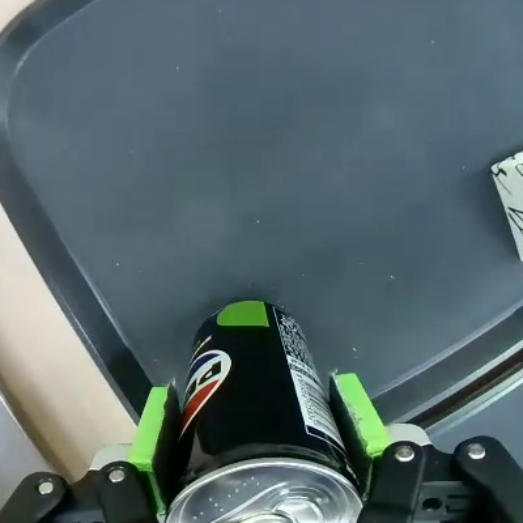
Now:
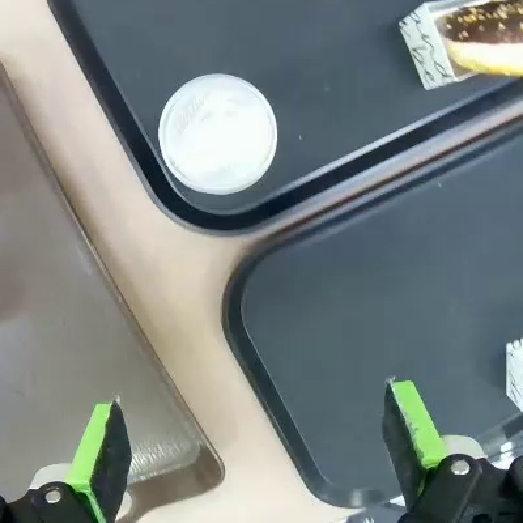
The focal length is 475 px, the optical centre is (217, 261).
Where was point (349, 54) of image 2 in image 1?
[424, 221]
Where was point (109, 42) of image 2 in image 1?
[71, 216]
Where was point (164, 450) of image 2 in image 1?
out of view
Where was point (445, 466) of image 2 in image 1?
on the gripper
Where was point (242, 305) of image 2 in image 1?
out of view
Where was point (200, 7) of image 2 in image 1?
[202, 159]
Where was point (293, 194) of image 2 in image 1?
hidden
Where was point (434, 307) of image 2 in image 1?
hidden
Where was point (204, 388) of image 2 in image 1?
out of view
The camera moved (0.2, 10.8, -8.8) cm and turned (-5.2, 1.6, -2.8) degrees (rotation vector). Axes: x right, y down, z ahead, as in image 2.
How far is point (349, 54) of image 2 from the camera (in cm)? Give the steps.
In image 1: (424, 221)
Lens distortion: too large to triangulate
Estimated depth ~ 29.3 cm
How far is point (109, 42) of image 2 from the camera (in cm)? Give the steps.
In image 1: (71, 216)
Lens distortion: too large to triangulate
Estimated depth ~ 30.1 cm
